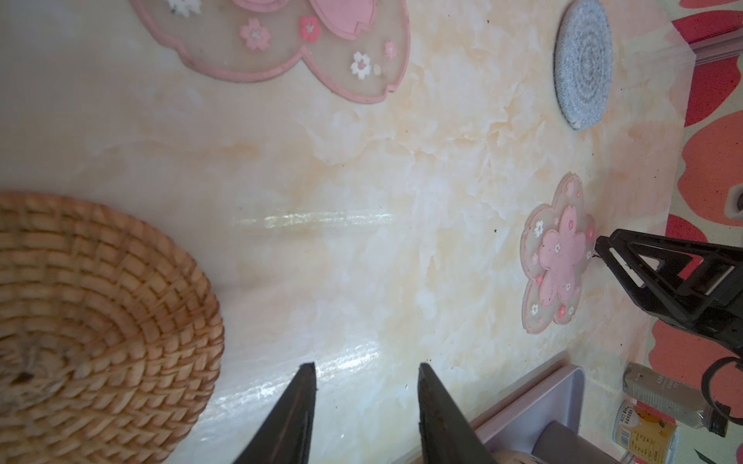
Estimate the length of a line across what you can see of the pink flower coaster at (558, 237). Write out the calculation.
Actual size ≈ 14.3 cm
Edge pixels: (550, 322), (564, 176)
Size in pixels = sqrt((564 - 550)^2 + (322 - 176)^2) = 147 px
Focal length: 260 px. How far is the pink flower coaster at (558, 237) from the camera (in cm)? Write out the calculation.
Depth = focal length * actual size / size in pixels = 260 * 14.3 / 147 = 25.3 cm
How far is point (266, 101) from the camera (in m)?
0.112
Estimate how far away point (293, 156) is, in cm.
12.1
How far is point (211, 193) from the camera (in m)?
0.106
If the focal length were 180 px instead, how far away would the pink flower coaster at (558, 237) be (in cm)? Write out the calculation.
Depth = focal length * actual size / size in pixels = 180 * 14.3 / 147 = 17.5 cm
